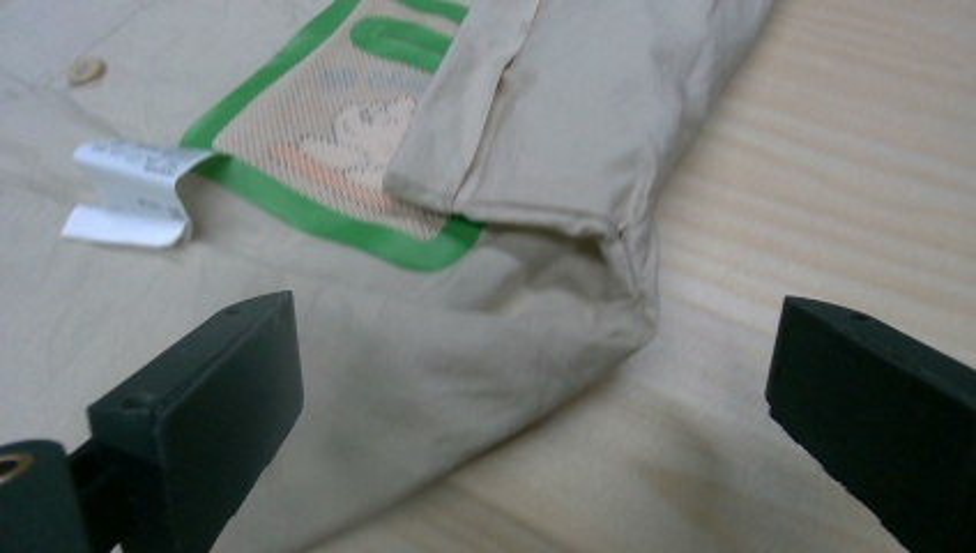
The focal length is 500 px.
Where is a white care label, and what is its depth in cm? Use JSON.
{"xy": [141, 217], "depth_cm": 12.8}
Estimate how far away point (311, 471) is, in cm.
10.1
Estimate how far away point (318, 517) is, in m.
0.097
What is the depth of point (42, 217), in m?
0.131
